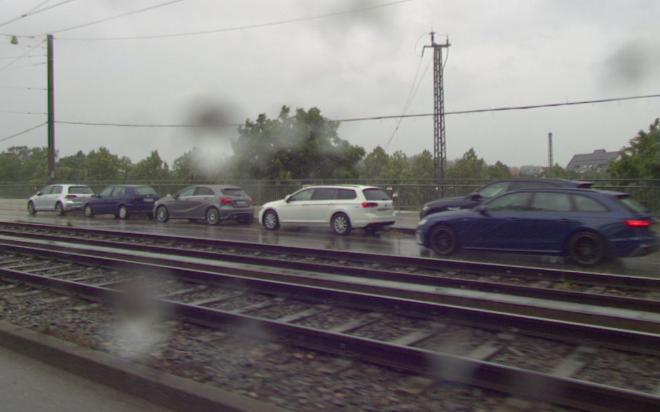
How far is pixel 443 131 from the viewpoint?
41368 mm

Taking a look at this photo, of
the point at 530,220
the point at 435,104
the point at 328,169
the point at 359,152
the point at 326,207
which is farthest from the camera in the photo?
the point at 435,104

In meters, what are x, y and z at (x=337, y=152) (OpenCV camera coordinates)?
(0.39, -2.98, 34.42)

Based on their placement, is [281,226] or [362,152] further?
[362,152]

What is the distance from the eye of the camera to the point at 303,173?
1495 inches

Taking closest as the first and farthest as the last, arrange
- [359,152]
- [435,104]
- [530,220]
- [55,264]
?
1. [55,264]
2. [530,220]
3. [359,152]
4. [435,104]

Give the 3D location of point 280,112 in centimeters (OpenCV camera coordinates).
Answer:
(-307, -561, 3692)

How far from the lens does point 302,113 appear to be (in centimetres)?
3726

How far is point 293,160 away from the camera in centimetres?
3411

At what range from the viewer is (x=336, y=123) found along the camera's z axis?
125ft

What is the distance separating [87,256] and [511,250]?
7852mm

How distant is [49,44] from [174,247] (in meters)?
35.1

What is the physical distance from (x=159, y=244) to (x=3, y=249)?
3091 mm

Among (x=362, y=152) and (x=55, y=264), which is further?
(x=362, y=152)

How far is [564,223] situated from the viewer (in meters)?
11.2

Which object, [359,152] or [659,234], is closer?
[659,234]

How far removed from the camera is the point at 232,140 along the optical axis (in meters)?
35.0

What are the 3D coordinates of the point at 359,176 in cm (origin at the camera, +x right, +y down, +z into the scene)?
(168, -167, 3478)

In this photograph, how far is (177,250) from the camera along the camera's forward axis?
12236 mm

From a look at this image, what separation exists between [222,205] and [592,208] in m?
13.3

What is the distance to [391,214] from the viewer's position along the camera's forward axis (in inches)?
722

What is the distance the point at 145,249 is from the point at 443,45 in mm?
34235

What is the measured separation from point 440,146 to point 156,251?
33.0 metres
